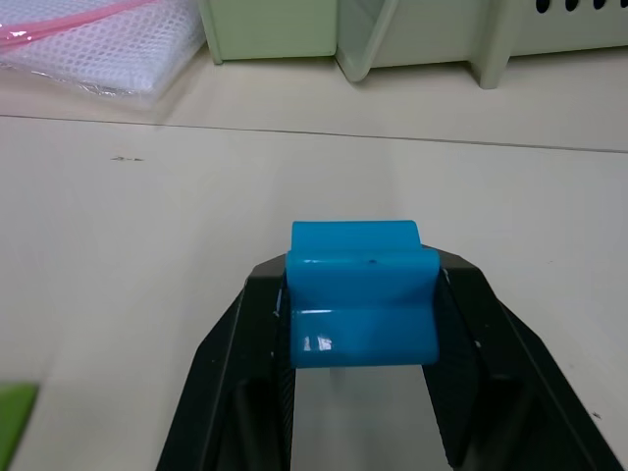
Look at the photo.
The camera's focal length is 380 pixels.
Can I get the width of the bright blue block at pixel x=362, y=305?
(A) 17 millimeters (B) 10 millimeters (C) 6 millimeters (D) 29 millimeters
(D) 29 millimeters
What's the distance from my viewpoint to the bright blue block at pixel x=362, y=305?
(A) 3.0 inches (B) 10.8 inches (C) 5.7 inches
(A) 3.0 inches
